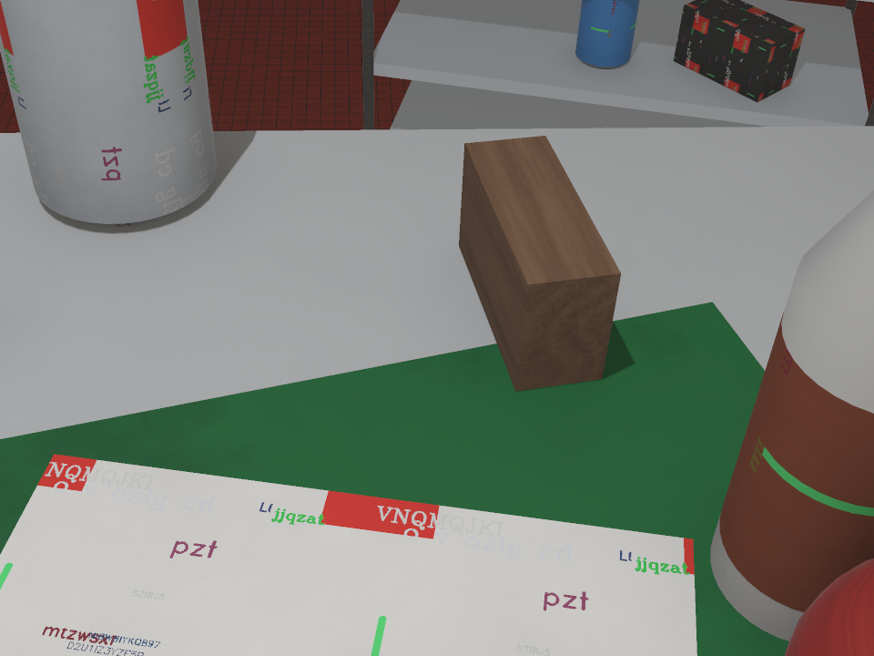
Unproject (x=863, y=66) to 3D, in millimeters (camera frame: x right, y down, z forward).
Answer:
(783, -480, 2057)

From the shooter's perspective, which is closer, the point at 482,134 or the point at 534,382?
the point at 534,382

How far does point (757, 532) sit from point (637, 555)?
47mm

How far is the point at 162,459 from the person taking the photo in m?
0.372

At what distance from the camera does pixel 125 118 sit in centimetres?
42.9

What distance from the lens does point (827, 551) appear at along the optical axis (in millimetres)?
299

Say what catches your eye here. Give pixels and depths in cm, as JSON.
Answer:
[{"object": "block", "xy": [536, 262], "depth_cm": 37.6}]

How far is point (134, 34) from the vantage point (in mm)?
410

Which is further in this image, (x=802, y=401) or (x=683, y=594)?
(x=683, y=594)

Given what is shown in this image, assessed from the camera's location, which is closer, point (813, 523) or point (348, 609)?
point (813, 523)

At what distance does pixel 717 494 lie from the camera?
36.8cm

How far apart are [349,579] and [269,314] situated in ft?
0.418

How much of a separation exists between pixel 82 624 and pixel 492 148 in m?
0.224

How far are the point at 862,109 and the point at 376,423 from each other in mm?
1063

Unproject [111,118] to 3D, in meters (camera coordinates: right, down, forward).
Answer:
(-0.124, -0.080, 0.427)

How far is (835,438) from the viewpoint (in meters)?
0.275

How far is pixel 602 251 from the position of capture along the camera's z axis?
38.2cm

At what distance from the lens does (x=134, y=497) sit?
359 mm
